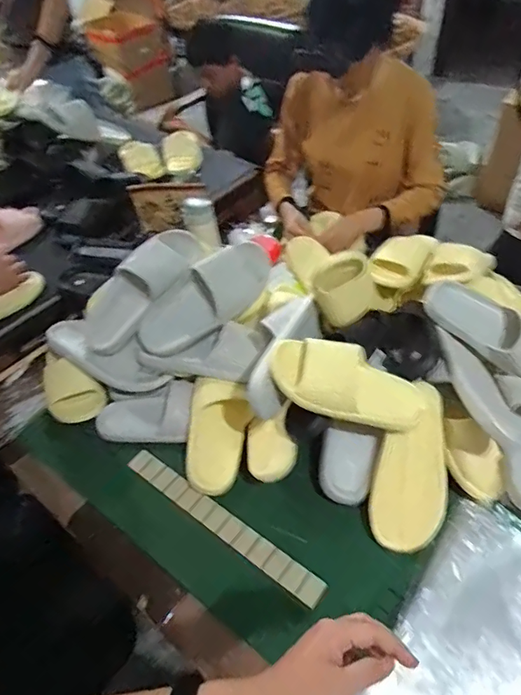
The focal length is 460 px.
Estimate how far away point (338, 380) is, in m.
0.65
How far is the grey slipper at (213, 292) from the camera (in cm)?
85.2
